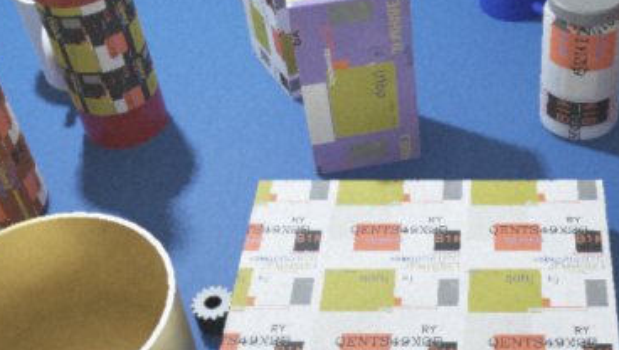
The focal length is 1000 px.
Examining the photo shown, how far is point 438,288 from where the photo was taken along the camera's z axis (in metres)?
0.700

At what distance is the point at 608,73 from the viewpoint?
31.89 inches

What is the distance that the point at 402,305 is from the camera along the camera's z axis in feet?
2.275

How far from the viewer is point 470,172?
853 millimetres

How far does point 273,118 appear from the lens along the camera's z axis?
93.8 centimetres

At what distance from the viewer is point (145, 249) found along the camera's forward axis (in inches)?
28.63

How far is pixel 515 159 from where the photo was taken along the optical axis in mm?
857

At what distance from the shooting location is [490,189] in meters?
0.765

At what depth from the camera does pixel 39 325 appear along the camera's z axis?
0.786 meters
